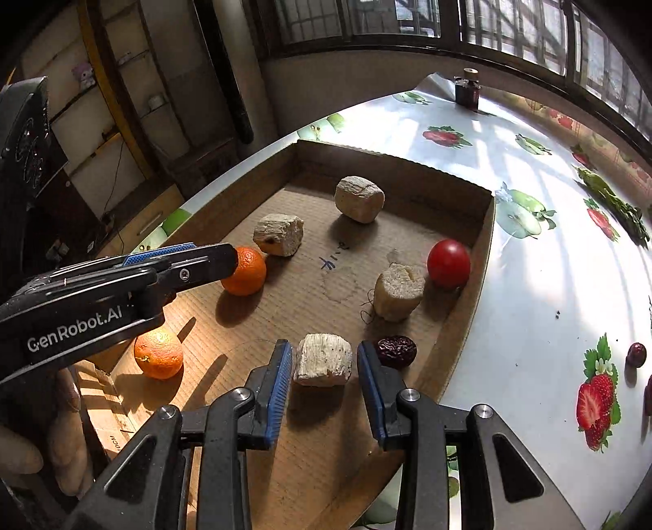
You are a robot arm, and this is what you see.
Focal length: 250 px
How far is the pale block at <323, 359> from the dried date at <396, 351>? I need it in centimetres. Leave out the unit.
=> 3.7
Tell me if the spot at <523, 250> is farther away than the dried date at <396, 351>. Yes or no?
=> Yes.
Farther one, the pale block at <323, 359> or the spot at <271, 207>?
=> spot at <271, 207>
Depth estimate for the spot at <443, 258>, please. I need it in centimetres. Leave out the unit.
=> 13.7
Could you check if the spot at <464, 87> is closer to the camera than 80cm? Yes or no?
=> Yes.
